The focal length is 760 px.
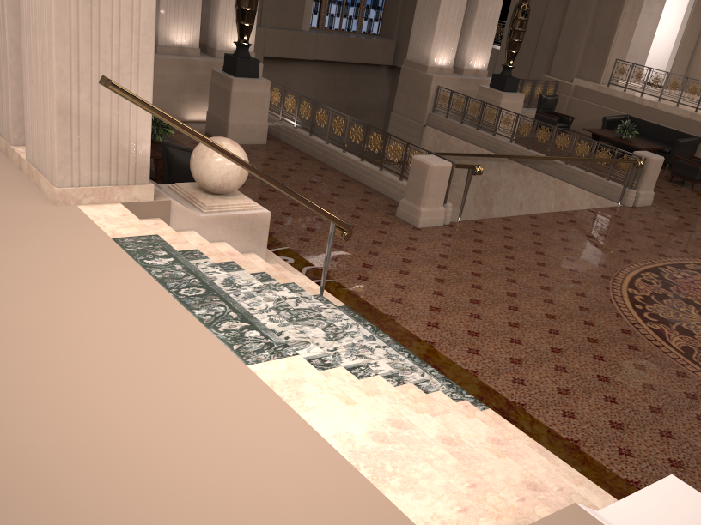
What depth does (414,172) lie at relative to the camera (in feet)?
31.6

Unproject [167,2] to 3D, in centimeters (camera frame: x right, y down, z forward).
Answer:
(-280, -394, 1219)

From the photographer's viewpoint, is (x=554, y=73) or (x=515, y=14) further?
(x=554, y=73)

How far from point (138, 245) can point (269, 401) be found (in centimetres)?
198

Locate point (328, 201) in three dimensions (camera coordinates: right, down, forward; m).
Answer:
(-0.28, -0.79, 10.04)

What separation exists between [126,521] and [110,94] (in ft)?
11.9

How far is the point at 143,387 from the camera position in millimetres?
3538

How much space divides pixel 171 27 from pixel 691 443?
32.6 feet

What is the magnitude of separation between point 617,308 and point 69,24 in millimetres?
5990

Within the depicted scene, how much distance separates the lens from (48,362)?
3.61m

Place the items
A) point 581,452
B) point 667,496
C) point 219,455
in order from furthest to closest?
1. point 581,452
2. point 667,496
3. point 219,455

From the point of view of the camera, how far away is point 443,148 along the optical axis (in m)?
15.6

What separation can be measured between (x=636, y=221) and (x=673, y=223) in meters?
0.75

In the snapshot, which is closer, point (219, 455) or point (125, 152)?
point (219, 455)

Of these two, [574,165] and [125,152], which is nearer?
[125,152]

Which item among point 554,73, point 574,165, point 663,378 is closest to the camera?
point 663,378

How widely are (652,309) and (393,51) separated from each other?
16.6 metres

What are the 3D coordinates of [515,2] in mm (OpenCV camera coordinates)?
(4196, -6540, 20113)

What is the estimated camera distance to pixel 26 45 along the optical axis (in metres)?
5.64

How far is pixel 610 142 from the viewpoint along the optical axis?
16801 mm

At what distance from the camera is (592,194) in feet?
42.5

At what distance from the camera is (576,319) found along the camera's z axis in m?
7.73

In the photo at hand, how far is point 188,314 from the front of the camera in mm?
4307
